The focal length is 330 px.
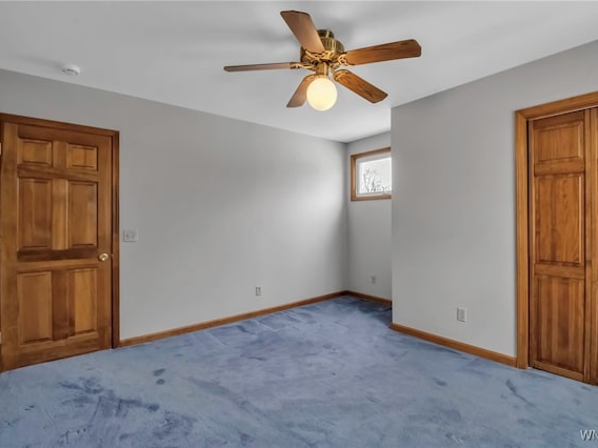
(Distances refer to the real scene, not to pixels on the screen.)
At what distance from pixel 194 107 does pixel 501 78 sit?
306cm

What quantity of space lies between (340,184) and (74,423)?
431 centimetres

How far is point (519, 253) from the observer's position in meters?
2.74

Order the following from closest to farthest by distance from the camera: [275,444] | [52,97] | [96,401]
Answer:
1. [275,444]
2. [96,401]
3. [52,97]

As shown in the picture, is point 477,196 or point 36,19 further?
point 477,196

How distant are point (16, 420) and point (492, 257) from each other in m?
3.72

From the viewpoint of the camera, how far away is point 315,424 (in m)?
2.05

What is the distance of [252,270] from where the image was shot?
14.2 ft

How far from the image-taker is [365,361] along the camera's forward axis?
2.93 meters

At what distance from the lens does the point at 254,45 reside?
7.88 ft

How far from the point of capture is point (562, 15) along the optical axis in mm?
2038

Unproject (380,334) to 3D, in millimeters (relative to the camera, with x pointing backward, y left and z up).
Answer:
(-3576, -886, -1202)

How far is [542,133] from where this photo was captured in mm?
2692

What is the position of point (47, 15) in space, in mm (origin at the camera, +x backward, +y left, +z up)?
(-2079, 1541, 1284)

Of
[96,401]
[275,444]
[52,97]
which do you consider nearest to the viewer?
[275,444]

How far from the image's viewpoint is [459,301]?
10.3 ft

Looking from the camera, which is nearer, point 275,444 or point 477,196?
point 275,444

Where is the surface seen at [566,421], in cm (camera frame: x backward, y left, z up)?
(-202, -166, -122)

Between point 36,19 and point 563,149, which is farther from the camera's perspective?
point 563,149

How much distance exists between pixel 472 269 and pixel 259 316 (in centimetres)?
260

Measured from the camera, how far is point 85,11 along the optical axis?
202 cm

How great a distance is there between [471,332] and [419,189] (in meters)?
1.48

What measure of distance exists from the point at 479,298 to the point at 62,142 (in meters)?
4.05
